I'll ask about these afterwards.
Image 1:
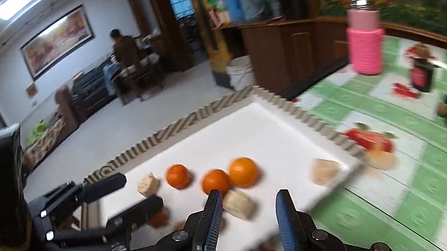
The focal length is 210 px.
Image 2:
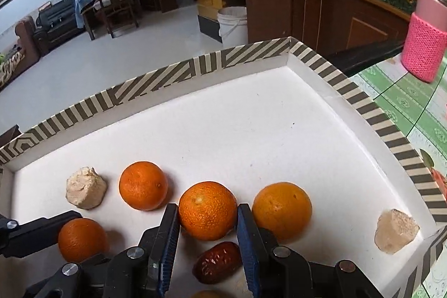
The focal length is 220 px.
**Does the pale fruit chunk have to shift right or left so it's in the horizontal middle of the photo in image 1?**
left

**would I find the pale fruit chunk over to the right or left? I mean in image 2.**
left

